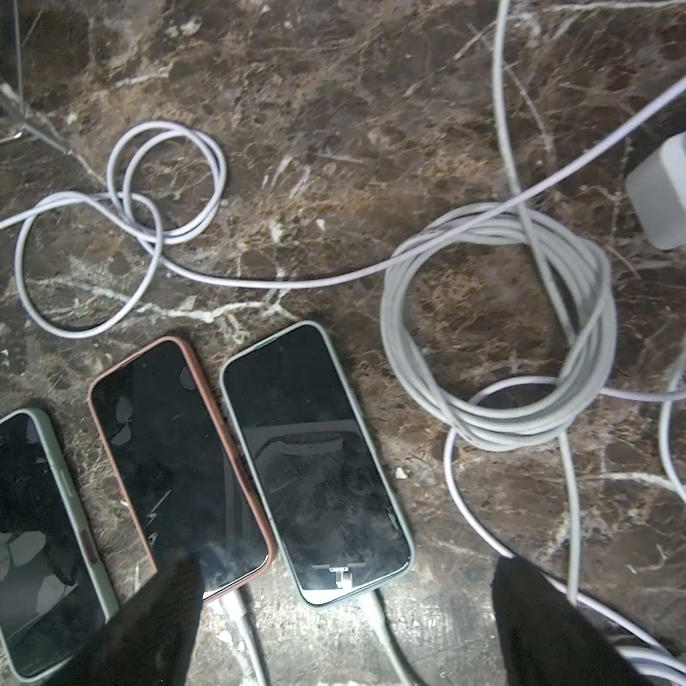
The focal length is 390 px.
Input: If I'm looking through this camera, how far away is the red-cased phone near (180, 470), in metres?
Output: 0.240
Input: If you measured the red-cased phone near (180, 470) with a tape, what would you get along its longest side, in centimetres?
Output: 15.1
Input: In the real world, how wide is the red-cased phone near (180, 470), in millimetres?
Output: 79
